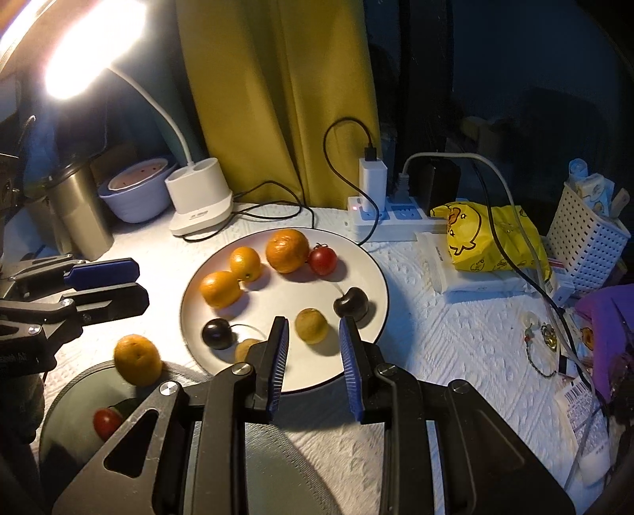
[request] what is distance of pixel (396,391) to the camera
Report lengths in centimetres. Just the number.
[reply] 6.6
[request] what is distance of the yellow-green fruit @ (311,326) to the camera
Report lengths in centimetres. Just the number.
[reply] 17.4
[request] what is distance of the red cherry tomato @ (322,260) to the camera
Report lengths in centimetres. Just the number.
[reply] 23.1
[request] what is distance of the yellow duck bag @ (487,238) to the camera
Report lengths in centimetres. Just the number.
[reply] 18.4
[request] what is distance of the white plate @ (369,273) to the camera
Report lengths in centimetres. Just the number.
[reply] 21.7
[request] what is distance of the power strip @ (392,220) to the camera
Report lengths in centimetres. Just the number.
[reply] 27.8
